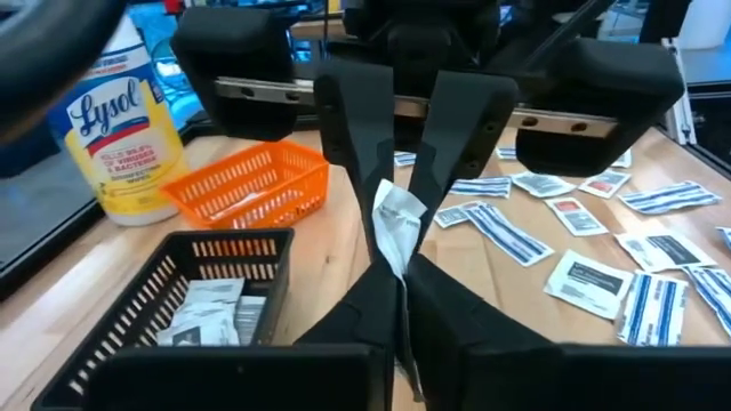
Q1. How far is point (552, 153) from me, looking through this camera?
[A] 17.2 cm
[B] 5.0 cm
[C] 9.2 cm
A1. A

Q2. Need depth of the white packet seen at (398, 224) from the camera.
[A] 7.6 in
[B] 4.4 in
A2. B

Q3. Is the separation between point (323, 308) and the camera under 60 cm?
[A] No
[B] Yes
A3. B

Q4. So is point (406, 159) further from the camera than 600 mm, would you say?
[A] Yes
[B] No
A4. B

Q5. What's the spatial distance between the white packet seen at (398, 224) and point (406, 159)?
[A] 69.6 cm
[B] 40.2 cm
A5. B

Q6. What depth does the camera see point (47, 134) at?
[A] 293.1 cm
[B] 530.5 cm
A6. A

